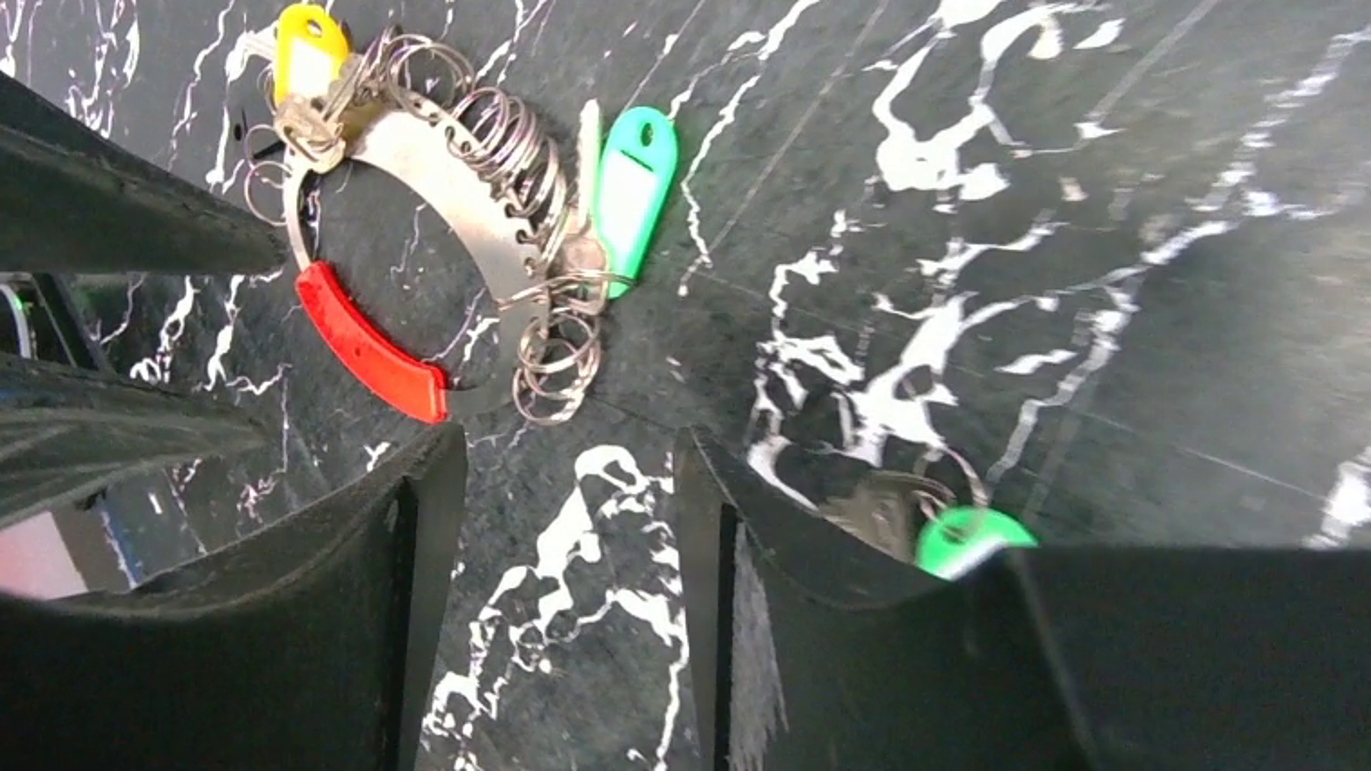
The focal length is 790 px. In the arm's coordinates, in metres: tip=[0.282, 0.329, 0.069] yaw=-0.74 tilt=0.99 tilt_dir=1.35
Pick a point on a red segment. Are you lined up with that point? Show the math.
Red segment: at (373, 350)
Where the gripper would land if lowered straight down: (701, 407)
Error right in the image ≈ -0.116 m
Error up in the image ≈ 0.010 m
Image right, in the arm's axes = (cos(yaw), sin(yaw)) = (cos(-0.74), sin(-0.74)) = (0.738, -0.674)
Image up, in the arm's axes = (-sin(yaw), cos(yaw)) = (0.674, 0.738)
Move = error right × image right + error up × image up = -0.116 × (0.738, -0.674) + 0.010 × (0.674, 0.738) = (-0.079, 0.086) m
New position = tip + move = (0.282, 0.329) + (-0.079, 0.086) = (0.203, 0.415) m
Distance to move = √((-0.079)² + 0.086²) = 0.117 m
Lined up (within 0.02 m)? 0.117 ≥ 0.02, so no
